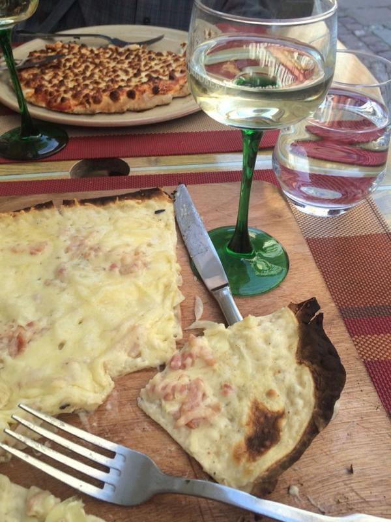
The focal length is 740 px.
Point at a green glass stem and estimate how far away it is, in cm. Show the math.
Position in the image: (246, 182)
Opposite edges: (238, 252), (251, 130)
Apparent span = √((251 - 238)² + (252 - 130)²) = 123 px
Real span ≈ 8.8 cm
Depth = focal length × real span / apparent span = 740 × 8.8 / 123 = 52.9 cm
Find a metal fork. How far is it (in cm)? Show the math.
Position in the image: (85, 34)
Opposite edges: (15, 32), (163, 37)
Apparent span = √((163 - 15)² + (37 - 32)²) = 148 px
Real span ≈ 16.8 cm
Depth = focal length × real span / apparent span = 740 × 16.8 / 148 = 84.0 cm
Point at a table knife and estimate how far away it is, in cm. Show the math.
Position in the image: (204, 254)
Opposite edges: (176, 187), (234, 322)
Apparent span = √((234 - 176)² + (322 - 187)²) = 147 px
Real span ≈ 10.3 cm
Depth = focal length × real span / apparent span = 740 × 10.3 / 147 = 51.9 cm
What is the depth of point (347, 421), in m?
0.43
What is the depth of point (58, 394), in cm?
42.7
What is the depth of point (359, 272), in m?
0.54
